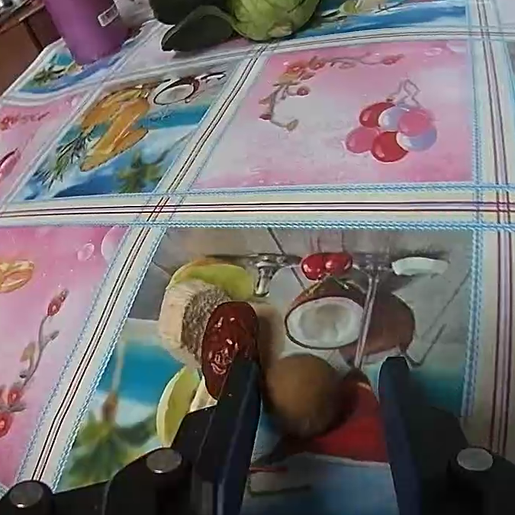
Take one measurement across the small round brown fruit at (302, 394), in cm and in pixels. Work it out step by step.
Physical size ≈ 2.3 cm
Opposite edges: (299, 354), (306, 438)
Apparent size = √((306 − 299)² + (438 − 354)²) = 84 px
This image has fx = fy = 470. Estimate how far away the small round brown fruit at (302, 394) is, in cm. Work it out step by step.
Distance from the camera = focal length × physical size / apparent size = 470 × 2.3 / 84 = 12.9 cm
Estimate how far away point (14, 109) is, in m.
0.358
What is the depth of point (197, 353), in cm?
14.1
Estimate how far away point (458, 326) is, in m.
0.133
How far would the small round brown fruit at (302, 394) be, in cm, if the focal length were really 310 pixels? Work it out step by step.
Distance from the camera = focal length × physical size / apparent size = 310 × 2.3 / 84 = 8.5 cm
